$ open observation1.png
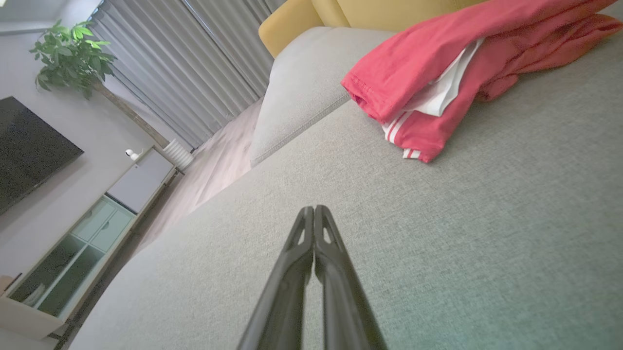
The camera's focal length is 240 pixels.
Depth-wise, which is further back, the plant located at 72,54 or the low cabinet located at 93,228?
The plant is more distant.

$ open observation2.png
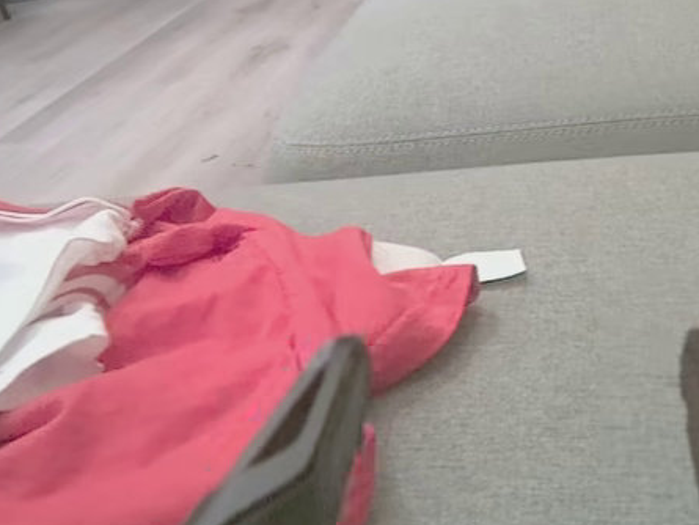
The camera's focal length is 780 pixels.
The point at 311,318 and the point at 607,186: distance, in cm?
Roughly 18.6 centimetres.

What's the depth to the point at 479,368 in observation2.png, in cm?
26.3 centimetres, roughly.

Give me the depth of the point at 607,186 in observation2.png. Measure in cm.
About 37.1 centimetres from the camera.

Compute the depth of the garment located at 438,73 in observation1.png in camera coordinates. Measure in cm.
Roughly 19.6 centimetres.

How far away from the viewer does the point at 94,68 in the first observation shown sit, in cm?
I'd estimate 248.5 centimetres.

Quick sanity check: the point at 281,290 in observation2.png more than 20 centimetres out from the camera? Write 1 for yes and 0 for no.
1

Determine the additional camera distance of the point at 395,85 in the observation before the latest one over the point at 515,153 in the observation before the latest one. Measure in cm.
Around 5.6 centimetres, I think.

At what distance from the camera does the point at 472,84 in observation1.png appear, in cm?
I'd say 18.2 centimetres.

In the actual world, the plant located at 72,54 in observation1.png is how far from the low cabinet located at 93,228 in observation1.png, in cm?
Around 190.7 centimetres, point to point.

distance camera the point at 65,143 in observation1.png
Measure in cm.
That's 218.5 centimetres.

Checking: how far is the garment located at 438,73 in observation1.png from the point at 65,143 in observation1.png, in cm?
roughly 318.9 centimetres

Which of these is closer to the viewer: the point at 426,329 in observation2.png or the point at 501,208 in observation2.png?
The point at 426,329 in observation2.png is the nearer one.

